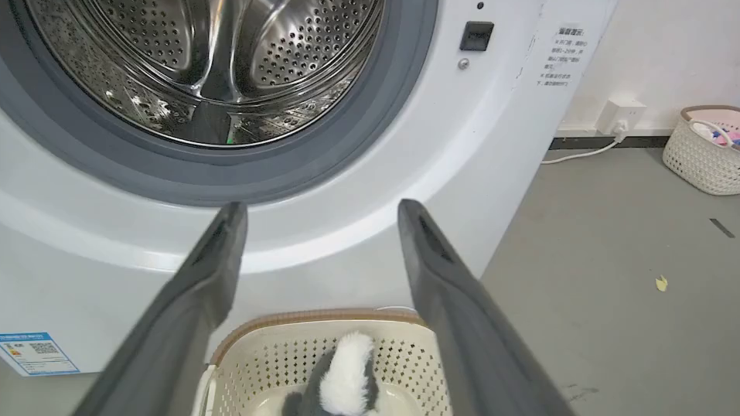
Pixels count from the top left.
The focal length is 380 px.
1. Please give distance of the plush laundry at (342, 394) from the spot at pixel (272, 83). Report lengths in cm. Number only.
49.9
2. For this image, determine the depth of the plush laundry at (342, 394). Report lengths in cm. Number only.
41.8
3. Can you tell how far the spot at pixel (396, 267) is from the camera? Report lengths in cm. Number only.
44.4
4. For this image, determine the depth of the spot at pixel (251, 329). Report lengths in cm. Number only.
43.8
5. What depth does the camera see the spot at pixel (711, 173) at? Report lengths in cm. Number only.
103.8
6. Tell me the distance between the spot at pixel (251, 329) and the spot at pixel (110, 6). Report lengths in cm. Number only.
51.3
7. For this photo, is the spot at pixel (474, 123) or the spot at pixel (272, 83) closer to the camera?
spot at pixel (474, 123)
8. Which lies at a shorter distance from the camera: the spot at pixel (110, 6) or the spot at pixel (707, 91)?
spot at pixel (110, 6)
